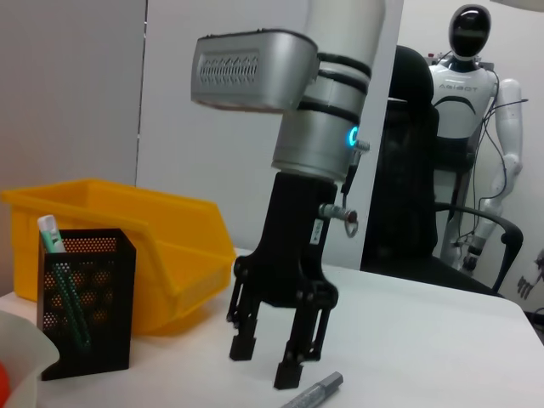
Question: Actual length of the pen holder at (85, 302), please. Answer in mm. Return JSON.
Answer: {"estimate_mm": 128}

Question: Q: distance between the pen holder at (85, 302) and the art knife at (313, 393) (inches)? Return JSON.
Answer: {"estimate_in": 7.9}

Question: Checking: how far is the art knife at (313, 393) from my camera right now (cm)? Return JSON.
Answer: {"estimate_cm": 43.0}

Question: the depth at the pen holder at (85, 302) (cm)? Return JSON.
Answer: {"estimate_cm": 42.7}

